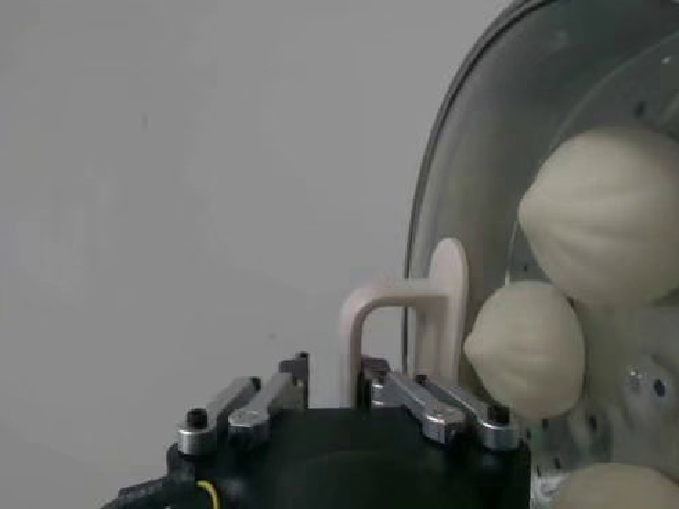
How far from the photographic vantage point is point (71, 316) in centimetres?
47.8

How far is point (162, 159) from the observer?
0.469 metres

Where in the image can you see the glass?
(486,166)

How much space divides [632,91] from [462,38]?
0.303m

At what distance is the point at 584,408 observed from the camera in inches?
9.73

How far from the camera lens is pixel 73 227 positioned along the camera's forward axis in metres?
0.472

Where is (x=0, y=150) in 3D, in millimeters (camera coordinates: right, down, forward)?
(-365, -112, 463)

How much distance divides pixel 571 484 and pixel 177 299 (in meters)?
0.396

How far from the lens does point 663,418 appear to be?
19.8 centimetres

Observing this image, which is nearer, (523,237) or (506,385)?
(506,385)

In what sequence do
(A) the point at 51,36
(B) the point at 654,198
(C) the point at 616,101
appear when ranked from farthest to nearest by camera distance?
1. (A) the point at 51,36
2. (C) the point at 616,101
3. (B) the point at 654,198

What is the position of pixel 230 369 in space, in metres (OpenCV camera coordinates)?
(-0.121, 0.127, 0.492)

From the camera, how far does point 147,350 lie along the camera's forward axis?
0.484 m

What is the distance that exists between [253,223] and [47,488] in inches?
15.27

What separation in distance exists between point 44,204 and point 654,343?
0.533 m

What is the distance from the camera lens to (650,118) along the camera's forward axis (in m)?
0.209

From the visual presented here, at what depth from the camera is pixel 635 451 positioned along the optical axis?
0.212 m

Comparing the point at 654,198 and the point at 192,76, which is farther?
the point at 192,76
